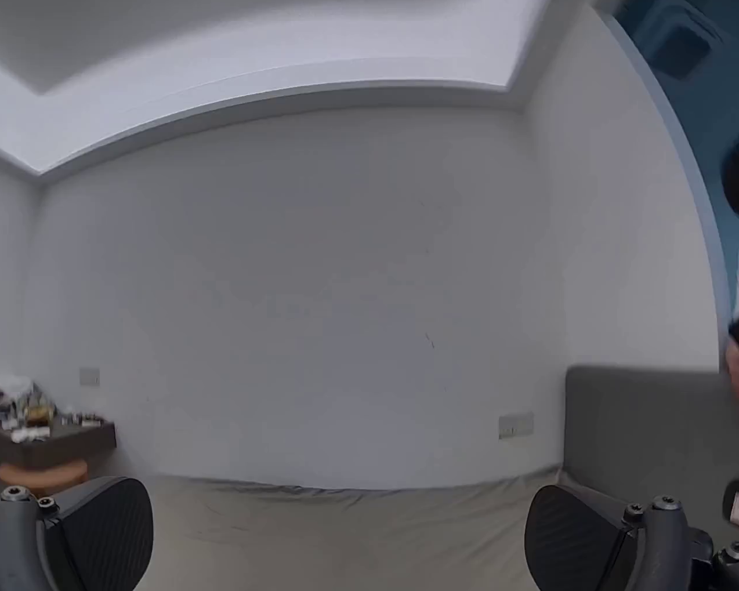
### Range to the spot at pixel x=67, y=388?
It's 50.8 inches away.

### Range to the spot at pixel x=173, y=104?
It's 58.5 inches away.

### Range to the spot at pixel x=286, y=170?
It's 59.6 inches away.

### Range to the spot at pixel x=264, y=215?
It's 58.0 inches away.

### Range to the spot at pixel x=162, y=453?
It's 49.8 inches away.

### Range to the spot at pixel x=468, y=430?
It's 52.5 inches away.

